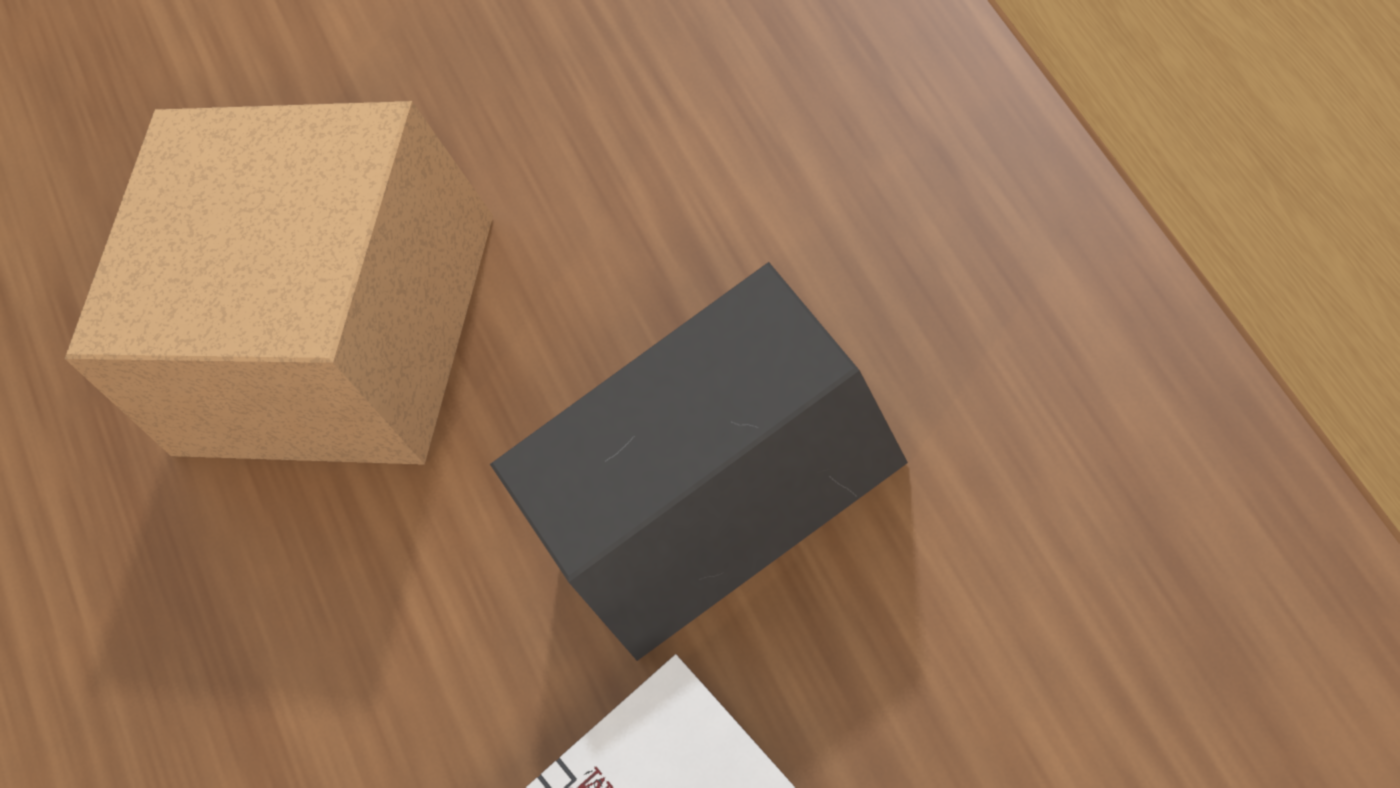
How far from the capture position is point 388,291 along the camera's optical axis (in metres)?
0.53

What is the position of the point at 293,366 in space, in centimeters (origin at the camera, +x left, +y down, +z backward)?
(9.2, -0.6, -51.6)

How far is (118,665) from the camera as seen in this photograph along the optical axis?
1.811 feet

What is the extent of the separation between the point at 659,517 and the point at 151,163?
17.3 centimetres

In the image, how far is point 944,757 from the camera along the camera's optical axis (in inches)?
18.63

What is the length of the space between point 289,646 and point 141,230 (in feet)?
0.35

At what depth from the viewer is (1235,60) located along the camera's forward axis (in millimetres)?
1388

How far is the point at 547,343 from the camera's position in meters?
0.56

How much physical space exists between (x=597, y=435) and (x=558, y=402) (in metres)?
0.06

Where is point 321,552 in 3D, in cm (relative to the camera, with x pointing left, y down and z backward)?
(9.1, 3.8, -54.9)

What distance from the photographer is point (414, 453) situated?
1.794ft

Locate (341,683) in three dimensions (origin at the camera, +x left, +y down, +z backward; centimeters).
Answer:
(8.3, 6.7, -52.9)

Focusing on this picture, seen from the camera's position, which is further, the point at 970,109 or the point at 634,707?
the point at 970,109

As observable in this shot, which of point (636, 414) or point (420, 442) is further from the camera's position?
point (420, 442)

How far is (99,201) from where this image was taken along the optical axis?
0.63m

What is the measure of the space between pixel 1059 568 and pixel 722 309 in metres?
0.09

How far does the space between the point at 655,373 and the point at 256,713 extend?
0.426ft

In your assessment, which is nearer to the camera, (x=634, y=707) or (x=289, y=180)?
(x=634, y=707)

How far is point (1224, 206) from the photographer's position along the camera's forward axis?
134.1cm

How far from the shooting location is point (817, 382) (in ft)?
1.56

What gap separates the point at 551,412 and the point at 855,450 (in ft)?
0.29
